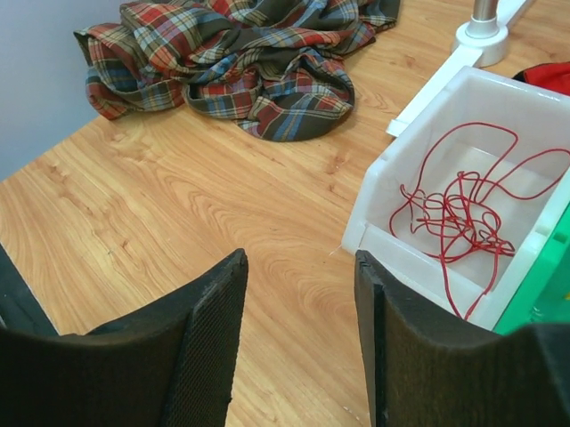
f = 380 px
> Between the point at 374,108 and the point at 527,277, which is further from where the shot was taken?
point at 374,108
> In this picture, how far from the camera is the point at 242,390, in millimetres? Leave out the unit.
279
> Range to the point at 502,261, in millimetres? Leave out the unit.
281
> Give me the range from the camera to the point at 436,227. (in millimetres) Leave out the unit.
310
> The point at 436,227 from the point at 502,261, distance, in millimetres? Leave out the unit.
56
